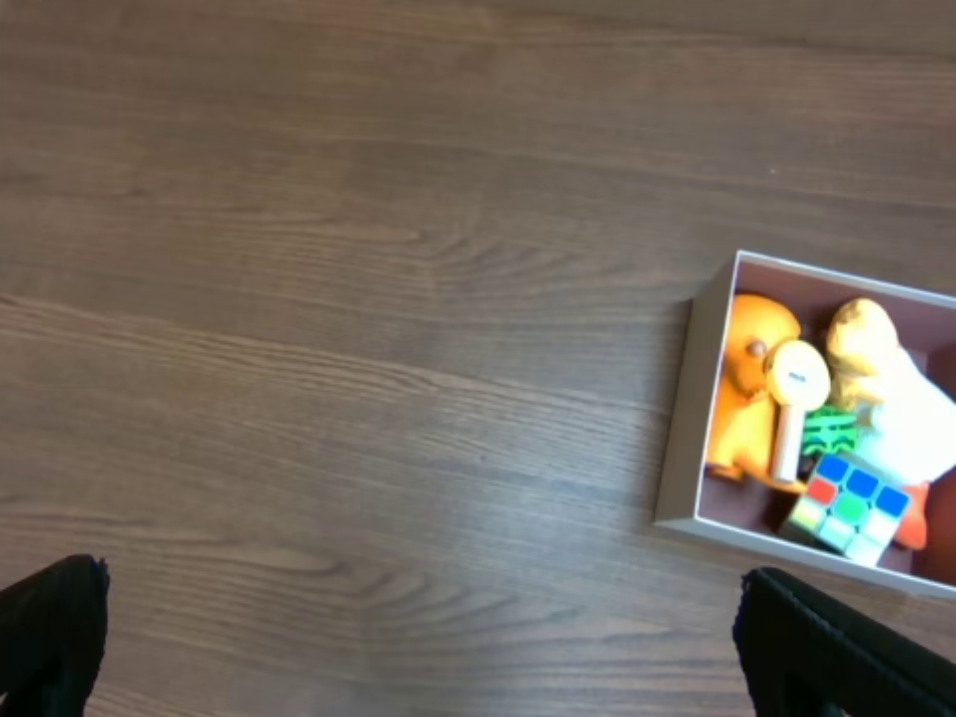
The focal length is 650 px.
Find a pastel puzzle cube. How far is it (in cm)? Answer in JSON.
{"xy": [851, 506], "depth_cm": 42.6}
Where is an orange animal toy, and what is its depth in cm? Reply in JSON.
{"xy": [763, 321], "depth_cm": 46.7}
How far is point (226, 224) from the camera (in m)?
0.576
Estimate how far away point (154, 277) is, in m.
0.564
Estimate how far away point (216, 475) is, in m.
0.515
